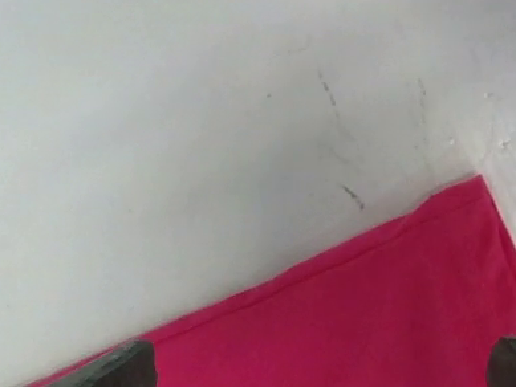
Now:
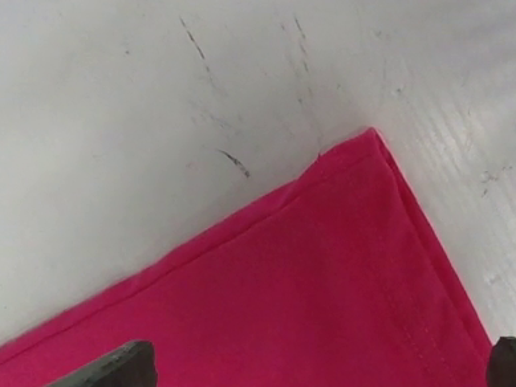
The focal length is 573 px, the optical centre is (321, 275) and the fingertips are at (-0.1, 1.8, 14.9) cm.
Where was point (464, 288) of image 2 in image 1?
out of view
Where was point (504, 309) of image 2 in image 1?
out of view
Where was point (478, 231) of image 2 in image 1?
out of view
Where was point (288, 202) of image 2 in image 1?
[400, 234]
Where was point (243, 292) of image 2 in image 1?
[349, 310]
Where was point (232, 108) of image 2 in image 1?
[355, 149]
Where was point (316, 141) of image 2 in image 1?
[428, 183]
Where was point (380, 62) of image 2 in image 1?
[489, 119]
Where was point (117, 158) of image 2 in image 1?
[249, 185]
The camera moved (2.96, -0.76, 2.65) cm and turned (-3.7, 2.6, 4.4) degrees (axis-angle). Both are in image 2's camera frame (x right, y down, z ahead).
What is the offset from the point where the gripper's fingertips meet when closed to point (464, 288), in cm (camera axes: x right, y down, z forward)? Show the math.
Same point in image 1: out of view, so can't triangulate
Depth ≈ 20.4 cm
Right of the camera = (x - centre x) · depth / focal length = (464 - 321) · 20.4 / 573 = 5.1 cm
Down from the camera = (y - centre y) · depth / focal length = (288 - 275) · 20.4 / 573 = 0.5 cm
Offset = (right, down, depth) - fingertips = (5.1, 0.5, 20.4) - (-0.1, 1.8, 14.9) = (5.2, -1.3, 5.5) cm
Would closing now pinch that exact spot? no
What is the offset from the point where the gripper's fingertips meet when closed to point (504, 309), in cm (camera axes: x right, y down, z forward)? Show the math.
Same point in image 1: out of view, so can't triangulate
Depth ≈ 20.4 cm
Right of the camera = (x - centre x) · depth / focal length = (504 - 321) · 20.4 / 573 = 6.5 cm
Down from the camera = (y - centre y) · depth / focal length = (309 - 275) · 20.4 / 573 = 1.2 cm
Offset = (right, down, depth) - fingertips = (6.5, 1.2, 20.4) - (-0.1, 1.8, 14.9) = (6.6, -0.6, 5.5) cm
Would closing now pinch that exact spot? no
